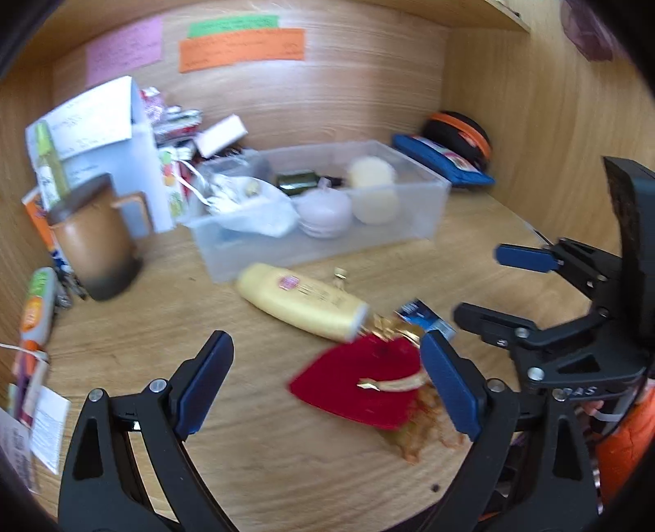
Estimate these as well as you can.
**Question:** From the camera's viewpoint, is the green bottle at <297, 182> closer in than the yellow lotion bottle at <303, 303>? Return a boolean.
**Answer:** False

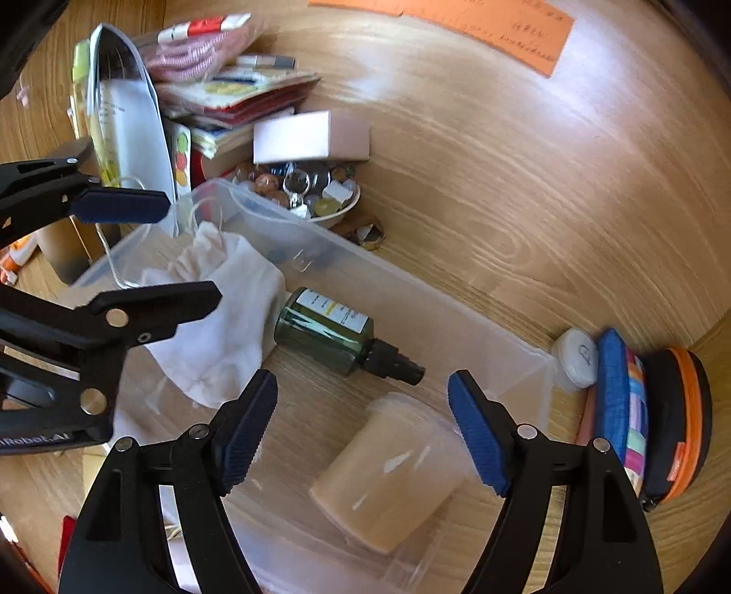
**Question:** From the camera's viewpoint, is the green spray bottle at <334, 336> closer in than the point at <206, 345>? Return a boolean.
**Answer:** False

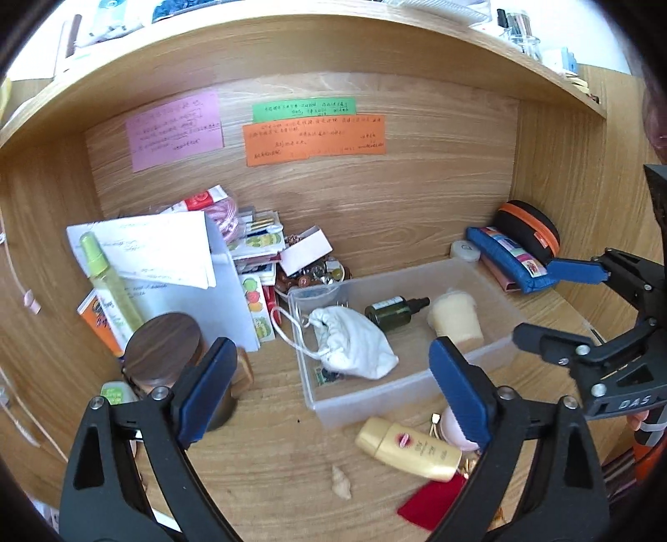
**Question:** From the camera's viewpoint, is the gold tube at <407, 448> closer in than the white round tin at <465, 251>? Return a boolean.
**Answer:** True

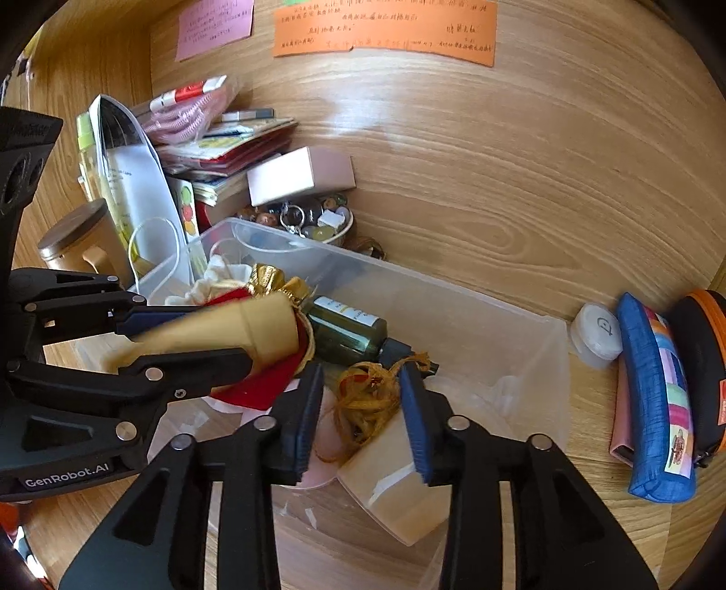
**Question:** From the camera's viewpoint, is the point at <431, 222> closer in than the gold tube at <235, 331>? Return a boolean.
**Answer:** False

